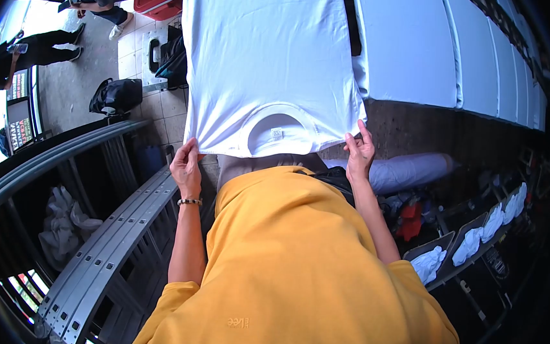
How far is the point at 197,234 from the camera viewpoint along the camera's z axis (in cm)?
40.6

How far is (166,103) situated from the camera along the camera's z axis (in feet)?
4.148

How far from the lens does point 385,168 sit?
130.3 centimetres

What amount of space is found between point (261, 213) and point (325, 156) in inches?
44.29

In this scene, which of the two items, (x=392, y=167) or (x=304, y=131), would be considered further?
(x=392, y=167)

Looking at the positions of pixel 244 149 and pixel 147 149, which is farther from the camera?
pixel 147 149

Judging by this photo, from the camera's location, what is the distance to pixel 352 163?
0.449 m

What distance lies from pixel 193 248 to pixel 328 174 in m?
0.381

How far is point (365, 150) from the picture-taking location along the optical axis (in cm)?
44.7

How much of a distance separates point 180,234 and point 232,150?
0.234 m

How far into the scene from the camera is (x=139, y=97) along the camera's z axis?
3.891ft

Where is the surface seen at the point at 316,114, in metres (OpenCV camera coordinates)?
(0.101, -0.140, 0.461)

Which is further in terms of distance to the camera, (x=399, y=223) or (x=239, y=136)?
(x=399, y=223)

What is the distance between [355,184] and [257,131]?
270 millimetres

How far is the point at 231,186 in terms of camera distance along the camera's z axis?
47.8 centimetres

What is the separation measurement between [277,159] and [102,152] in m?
1.245

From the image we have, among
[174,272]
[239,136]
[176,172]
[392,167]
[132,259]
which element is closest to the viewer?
[174,272]

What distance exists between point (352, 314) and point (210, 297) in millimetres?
154

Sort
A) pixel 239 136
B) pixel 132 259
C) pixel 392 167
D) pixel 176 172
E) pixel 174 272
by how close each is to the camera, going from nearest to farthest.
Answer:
pixel 174 272, pixel 176 172, pixel 239 136, pixel 132 259, pixel 392 167

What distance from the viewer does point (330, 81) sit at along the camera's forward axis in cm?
43.3

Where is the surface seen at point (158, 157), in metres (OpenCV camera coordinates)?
(-0.931, -0.108, 1.386)

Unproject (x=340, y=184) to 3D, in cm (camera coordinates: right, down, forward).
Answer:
(16.7, 3.1, 48.9)

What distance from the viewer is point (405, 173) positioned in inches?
50.64
